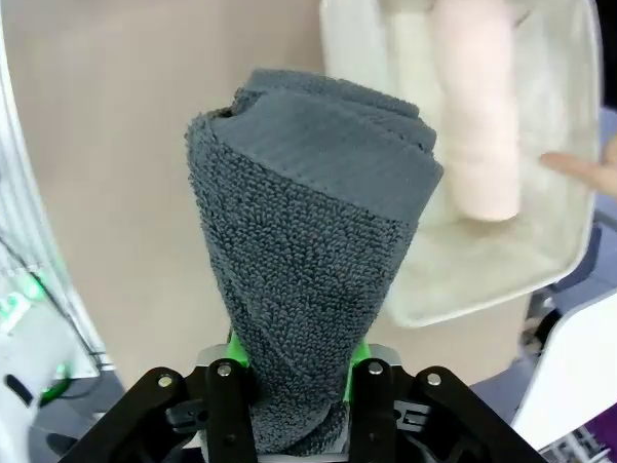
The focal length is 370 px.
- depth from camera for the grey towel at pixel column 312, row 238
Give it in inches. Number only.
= 3.7
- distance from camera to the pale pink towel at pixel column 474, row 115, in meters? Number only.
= 0.288
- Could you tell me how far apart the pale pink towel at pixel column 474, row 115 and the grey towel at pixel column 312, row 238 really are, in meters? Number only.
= 0.261
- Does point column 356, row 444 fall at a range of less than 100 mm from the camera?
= yes
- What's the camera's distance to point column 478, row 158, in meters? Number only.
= 0.306
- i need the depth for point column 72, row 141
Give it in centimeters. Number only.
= 30.5
